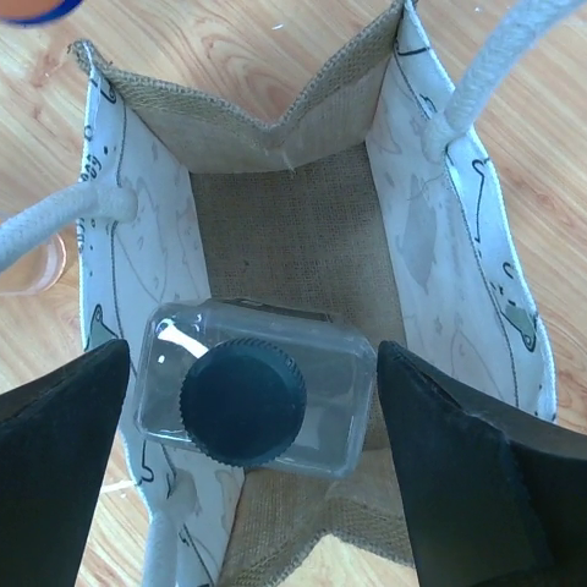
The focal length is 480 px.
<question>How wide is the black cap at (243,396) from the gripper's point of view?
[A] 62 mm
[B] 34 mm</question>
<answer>B</answer>
